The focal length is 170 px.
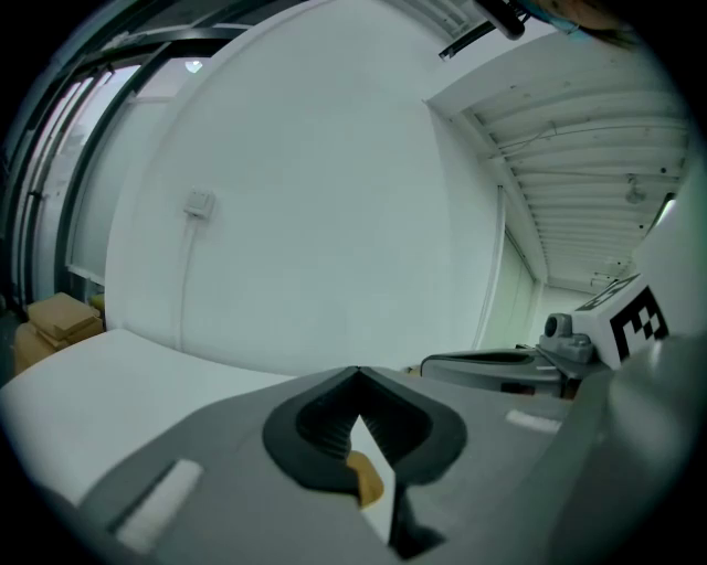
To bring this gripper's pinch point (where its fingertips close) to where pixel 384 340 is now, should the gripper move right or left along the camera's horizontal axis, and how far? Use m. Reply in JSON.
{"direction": "right", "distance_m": 0.133}

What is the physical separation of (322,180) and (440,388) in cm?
65.2

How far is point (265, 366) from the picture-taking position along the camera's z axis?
537 mm

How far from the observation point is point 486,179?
1.033 m

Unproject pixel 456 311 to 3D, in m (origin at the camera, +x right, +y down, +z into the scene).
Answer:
(0.669, 0.175, 0.991)

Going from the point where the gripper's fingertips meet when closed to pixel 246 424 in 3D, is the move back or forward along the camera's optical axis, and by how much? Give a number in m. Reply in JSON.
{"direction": "back", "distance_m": 0.067}

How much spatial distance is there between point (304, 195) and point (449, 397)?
621mm

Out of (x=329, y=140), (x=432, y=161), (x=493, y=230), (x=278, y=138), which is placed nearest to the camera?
(x=278, y=138)

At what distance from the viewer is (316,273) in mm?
579

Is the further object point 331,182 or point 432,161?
point 432,161

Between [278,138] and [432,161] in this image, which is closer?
[278,138]

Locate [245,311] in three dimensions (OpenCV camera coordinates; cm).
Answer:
(-36.3, 8.8, 49.4)

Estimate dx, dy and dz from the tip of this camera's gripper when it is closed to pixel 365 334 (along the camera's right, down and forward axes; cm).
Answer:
(3.6, 16.2, 59.2)

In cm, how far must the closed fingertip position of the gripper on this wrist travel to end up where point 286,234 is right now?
52.1

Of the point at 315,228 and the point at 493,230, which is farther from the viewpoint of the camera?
the point at 493,230

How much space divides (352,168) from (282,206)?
0.313 metres

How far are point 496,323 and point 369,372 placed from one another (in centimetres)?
256.5

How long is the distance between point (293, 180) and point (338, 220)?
21.2cm

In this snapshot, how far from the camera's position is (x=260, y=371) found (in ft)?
1.733

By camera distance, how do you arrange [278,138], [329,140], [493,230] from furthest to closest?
[493,230]
[329,140]
[278,138]

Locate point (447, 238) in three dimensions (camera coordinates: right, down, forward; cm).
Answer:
(52.6, -26.4, 85.5)

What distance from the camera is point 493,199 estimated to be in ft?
3.622

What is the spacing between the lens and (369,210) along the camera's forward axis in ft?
2.060

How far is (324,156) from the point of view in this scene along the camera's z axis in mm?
518

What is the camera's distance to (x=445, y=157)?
2.560ft

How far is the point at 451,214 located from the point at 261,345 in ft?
3.720

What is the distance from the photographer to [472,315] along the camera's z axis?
3.637 feet
